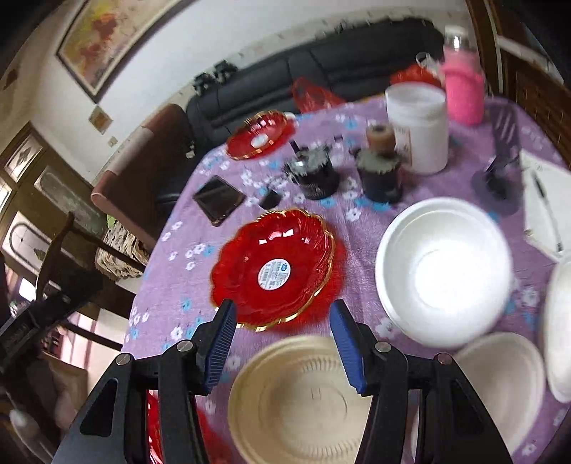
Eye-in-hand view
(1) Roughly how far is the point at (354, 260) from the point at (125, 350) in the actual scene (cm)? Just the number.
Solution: 45.3
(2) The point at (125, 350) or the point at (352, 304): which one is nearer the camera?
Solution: point at (352, 304)
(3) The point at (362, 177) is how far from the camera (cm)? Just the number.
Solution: 25.0
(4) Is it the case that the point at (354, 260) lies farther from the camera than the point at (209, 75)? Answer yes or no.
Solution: No
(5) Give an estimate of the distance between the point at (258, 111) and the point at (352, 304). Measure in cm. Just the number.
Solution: 130.3
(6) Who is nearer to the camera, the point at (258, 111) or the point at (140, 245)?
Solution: point at (258, 111)
